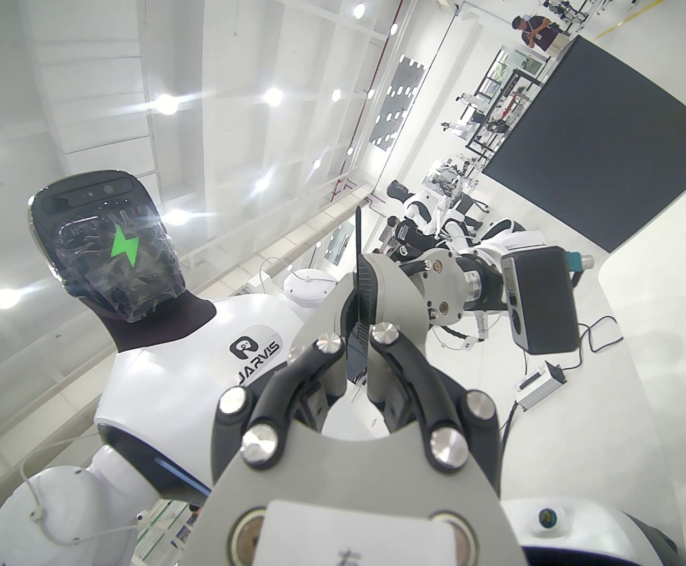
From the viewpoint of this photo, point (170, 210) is 345 cm away.
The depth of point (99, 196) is 33 cm.
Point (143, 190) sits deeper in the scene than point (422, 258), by 14 cm.
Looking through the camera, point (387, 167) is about 660 cm away.
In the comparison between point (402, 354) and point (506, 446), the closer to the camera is point (402, 354).
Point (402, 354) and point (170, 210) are 435 cm apart.
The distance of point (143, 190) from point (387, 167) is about 680 cm.
